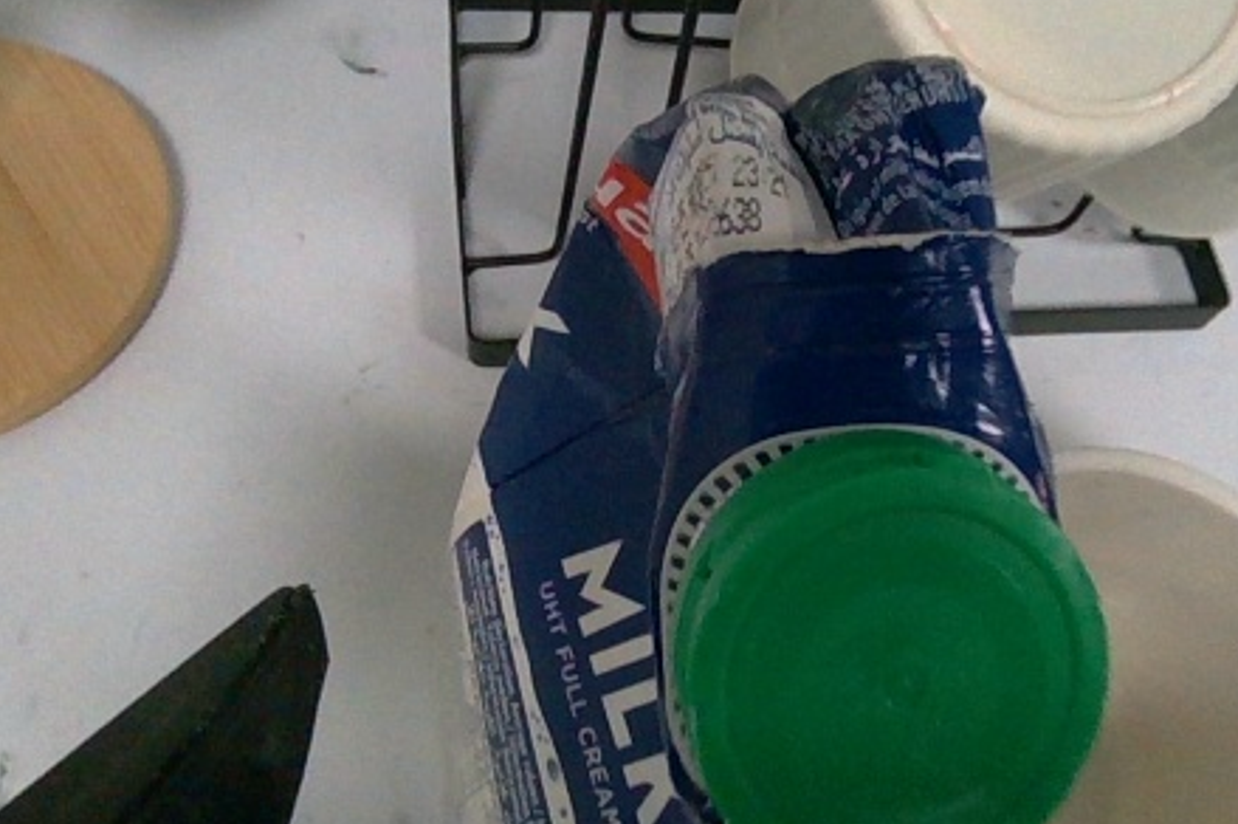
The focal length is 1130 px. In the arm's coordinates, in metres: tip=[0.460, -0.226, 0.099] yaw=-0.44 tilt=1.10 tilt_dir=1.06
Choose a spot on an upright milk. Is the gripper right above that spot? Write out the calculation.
Upright milk: at (751, 602)
Where the gripper would land: (764, 598)
Gap right in the image ≈ -0.009 m
Gap up in the image ≈ -0.012 m
Image right, in the arm's axes = (cos(yaw), sin(yaw)) = (cos(-0.44), sin(-0.44)) = (0.905, -0.426)
Image up, in the arm's axes = (-sin(yaw), cos(yaw)) = (0.426, 0.905)
Move = gap right × image right + gap up × image up = -0.009 × (0.905, -0.426) + (-0.012) × (0.426, 0.905) = (-0.013, -0.007) m
Goal = tip + move = (0.460, -0.226) + (-0.013, -0.007) = (0.447, -0.233) m
Distance to move = √((-0.013)² + (-0.007)²) = 0.015 m
Lined up (within 0.02 m)? 0.015 < 0.02, so yes
